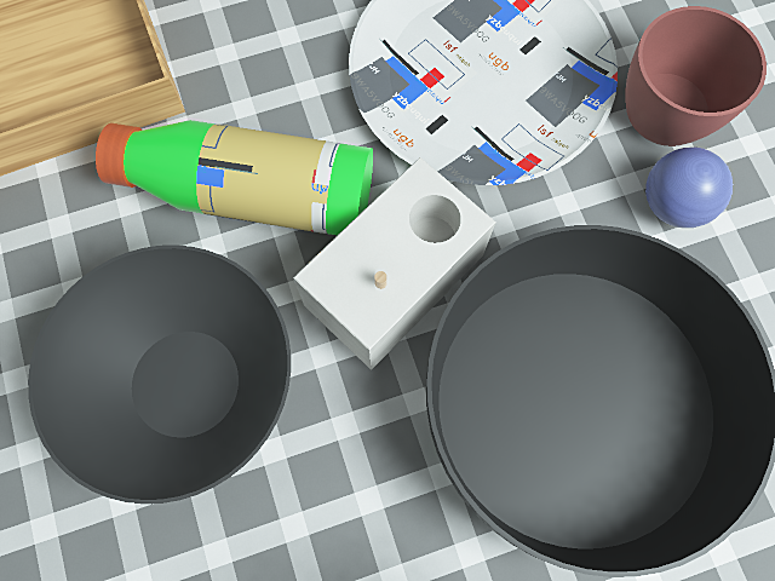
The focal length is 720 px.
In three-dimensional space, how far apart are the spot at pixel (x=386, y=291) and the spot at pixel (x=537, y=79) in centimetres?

16.3

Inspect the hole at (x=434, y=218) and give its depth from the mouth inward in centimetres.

2.6

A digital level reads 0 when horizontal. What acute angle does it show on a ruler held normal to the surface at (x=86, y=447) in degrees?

34

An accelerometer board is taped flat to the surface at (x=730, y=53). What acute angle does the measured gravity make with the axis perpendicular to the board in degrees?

83

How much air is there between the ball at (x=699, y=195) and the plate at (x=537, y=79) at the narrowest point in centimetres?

3.3

